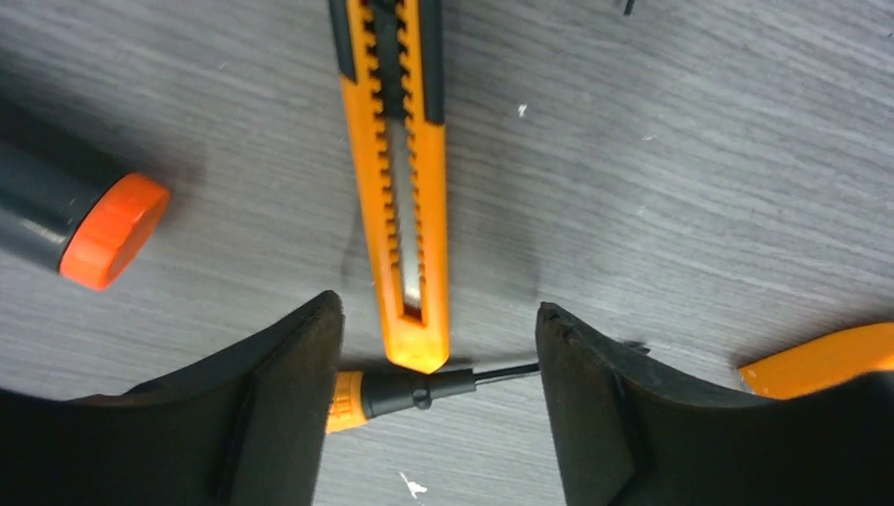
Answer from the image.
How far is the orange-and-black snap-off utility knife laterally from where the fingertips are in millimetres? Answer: 10 left
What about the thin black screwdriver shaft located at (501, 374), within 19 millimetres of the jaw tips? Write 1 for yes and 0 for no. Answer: 0
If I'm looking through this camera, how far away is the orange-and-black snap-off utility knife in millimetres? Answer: 103
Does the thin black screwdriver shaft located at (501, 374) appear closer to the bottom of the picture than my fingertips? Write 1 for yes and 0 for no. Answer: 1
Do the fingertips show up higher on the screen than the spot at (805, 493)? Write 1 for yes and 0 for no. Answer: 1
